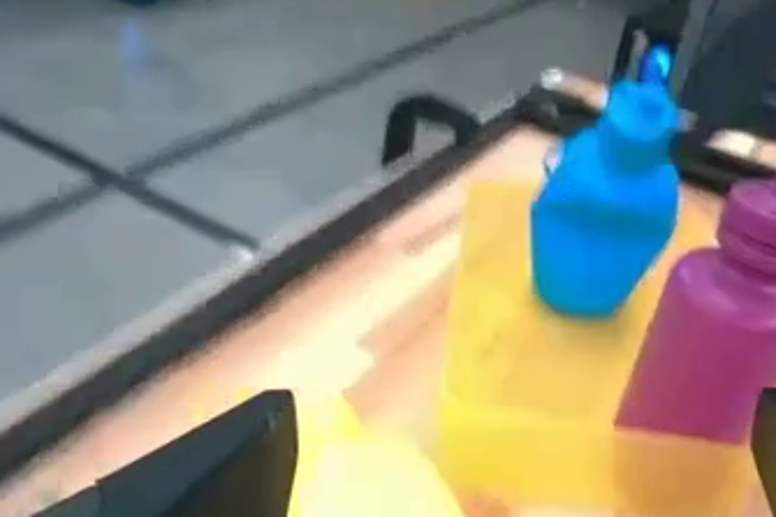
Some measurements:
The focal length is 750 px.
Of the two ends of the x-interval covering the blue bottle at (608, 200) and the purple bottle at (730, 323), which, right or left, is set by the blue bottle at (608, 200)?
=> Left
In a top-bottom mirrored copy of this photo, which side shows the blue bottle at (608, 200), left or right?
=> Right
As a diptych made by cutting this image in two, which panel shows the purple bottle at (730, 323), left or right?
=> Right
